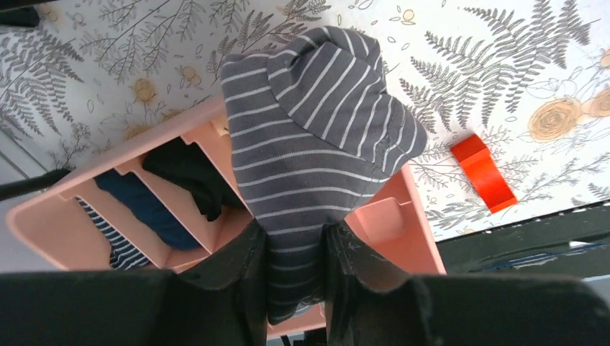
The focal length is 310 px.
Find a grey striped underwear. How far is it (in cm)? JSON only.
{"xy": [326, 135], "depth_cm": 11.6}
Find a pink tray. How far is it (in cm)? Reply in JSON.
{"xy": [49, 223], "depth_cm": 26.0}
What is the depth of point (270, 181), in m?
0.116
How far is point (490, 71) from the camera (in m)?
0.242
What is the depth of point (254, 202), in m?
0.118
